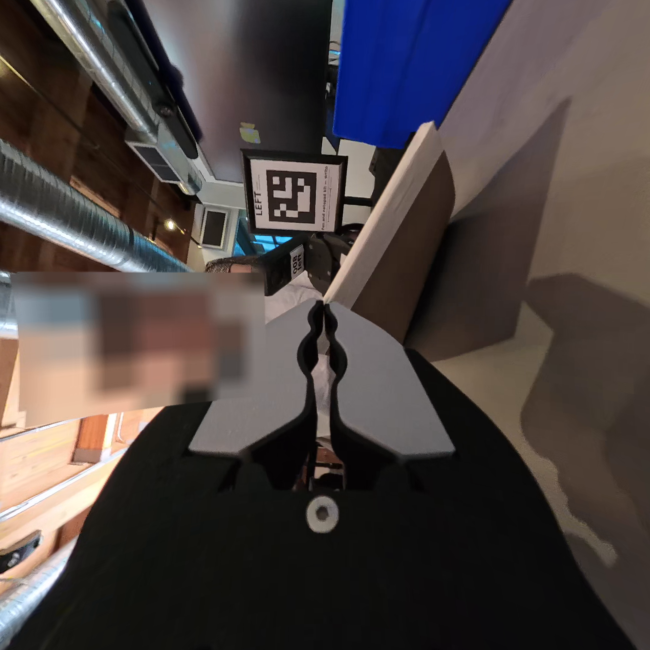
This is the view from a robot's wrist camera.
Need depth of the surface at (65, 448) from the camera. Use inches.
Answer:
125.7 inches
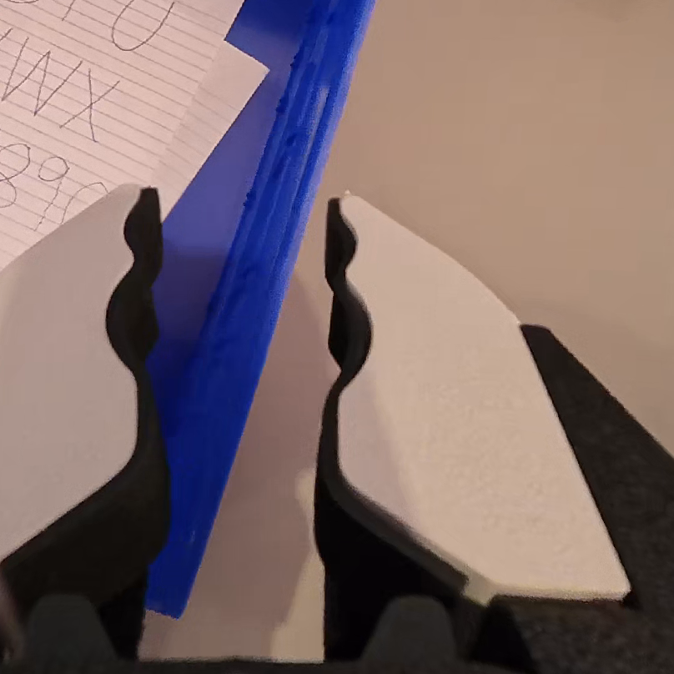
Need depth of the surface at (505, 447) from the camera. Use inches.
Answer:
3.2 inches
